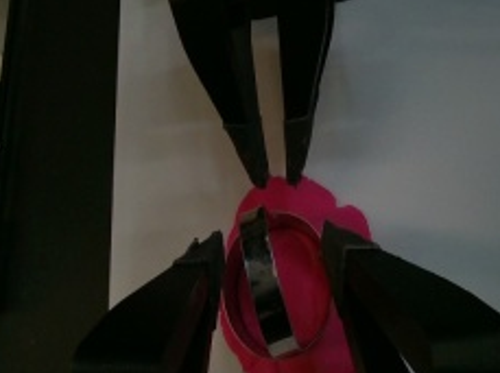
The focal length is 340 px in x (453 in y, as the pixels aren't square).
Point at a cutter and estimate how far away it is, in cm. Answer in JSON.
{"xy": [276, 295], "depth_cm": 13.7}
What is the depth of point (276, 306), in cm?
13.7
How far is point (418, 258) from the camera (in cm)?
19.2
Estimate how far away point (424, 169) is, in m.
0.200
